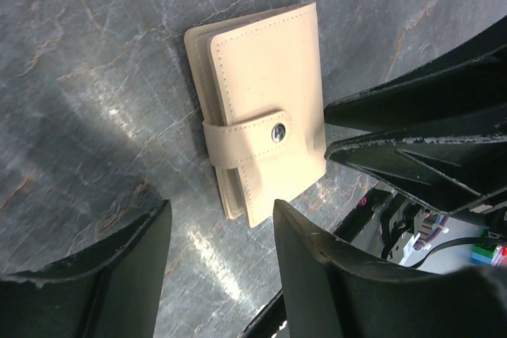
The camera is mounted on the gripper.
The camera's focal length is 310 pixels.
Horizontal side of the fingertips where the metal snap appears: right
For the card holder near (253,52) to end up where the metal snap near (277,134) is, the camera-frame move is 1 cm right, 3 cm down and 2 cm forward.
